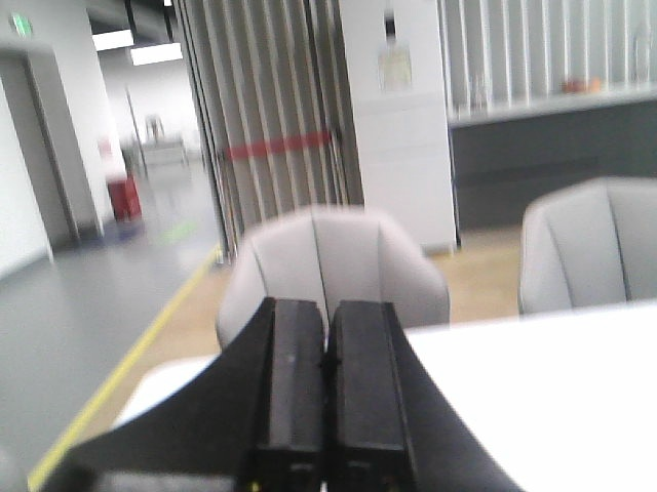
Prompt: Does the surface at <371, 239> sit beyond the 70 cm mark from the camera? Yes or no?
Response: Yes.

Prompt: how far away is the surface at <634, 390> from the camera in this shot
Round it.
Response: 66 cm.

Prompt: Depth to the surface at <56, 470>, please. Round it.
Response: 6 cm.

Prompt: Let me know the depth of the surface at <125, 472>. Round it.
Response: 6 cm.

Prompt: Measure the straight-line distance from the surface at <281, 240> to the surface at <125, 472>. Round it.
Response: 108 cm.

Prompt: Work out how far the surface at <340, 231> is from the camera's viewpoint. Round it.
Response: 116 cm.

